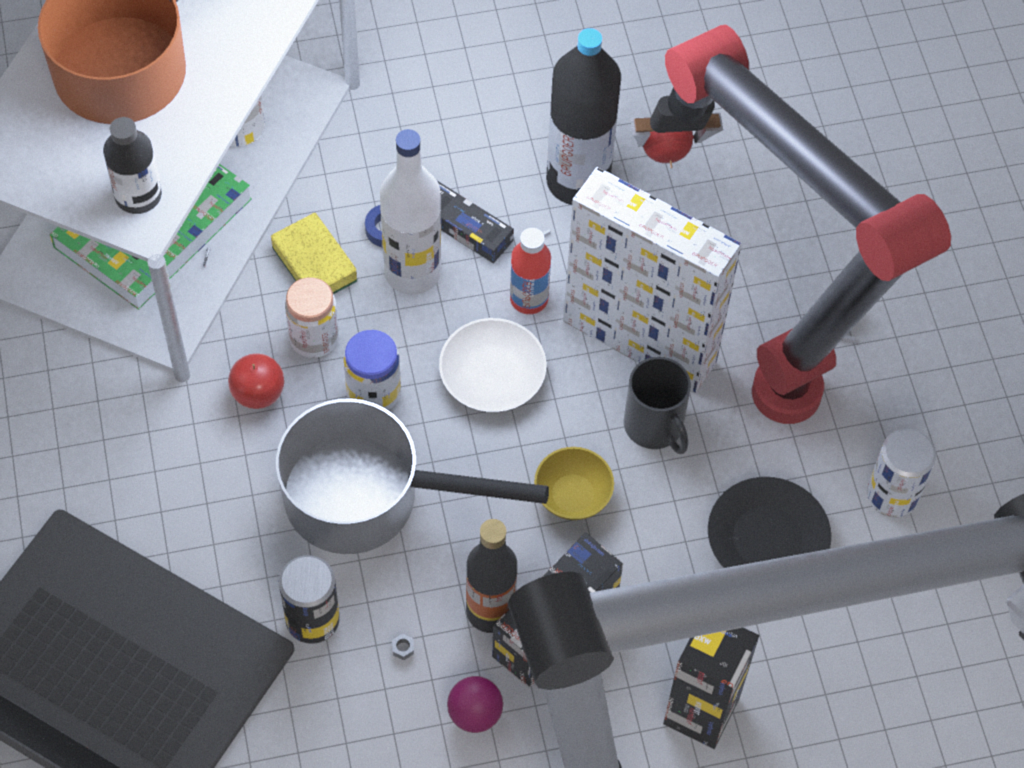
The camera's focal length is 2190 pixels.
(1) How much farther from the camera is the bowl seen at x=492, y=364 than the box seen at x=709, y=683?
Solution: 0.40 metres
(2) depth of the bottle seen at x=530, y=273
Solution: 2.80 metres
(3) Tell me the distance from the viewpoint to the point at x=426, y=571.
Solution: 2.71 metres
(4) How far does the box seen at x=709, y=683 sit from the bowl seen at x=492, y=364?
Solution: 0.59 metres
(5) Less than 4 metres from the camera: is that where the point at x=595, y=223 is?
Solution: Yes
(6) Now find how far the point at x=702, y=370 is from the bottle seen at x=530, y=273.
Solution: 0.25 metres
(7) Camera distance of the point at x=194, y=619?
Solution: 2.66 metres
